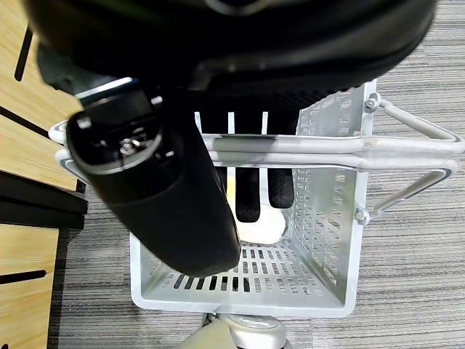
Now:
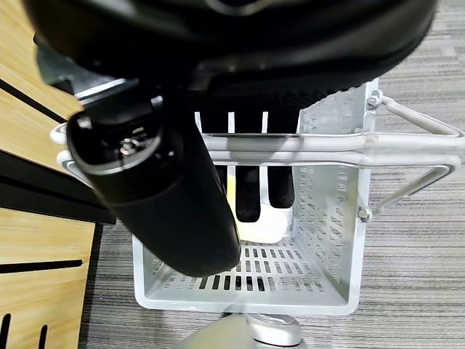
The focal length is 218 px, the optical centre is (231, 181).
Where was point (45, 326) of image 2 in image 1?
[5, 345]
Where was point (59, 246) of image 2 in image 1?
[18, 256]
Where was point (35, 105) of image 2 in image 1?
out of view
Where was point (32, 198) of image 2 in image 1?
out of view
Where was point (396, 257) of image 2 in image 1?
[369, 247]
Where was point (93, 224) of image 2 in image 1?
[57, 230]
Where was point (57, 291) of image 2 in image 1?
[17, 306]
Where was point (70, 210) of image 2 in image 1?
[28, 216]
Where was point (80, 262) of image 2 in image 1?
[43, 272]
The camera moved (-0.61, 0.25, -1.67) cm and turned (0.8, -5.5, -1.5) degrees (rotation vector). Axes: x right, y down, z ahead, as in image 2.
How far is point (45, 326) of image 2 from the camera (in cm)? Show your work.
Same point in image 1: (5, 345)
Lens distortion: too large to triangulate
Estimated depth ≈ 45.0 cm
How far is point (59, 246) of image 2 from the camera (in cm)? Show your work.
Same point in image 1: (18, 256)
Lens distortion: small
Without the rotation = (18, 256) rotated by (-0.8, 5.5, 1.5) degrees = (53, 248)
Parallax in x = 53 - 59 = -6 px, too small to triangulate
Estimated depth ≈ 50.2 cm
